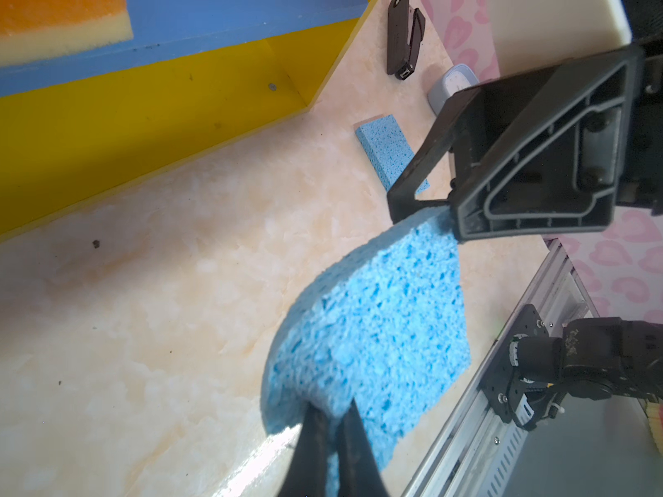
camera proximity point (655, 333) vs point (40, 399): Point (40, 399).
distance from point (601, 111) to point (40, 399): 14.2 inches.
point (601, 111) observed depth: 4.2 inches.
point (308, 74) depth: 12.9 inches.
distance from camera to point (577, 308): 23.4 inches.
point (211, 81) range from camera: 11.8 inches.
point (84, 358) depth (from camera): 8.5 inches.
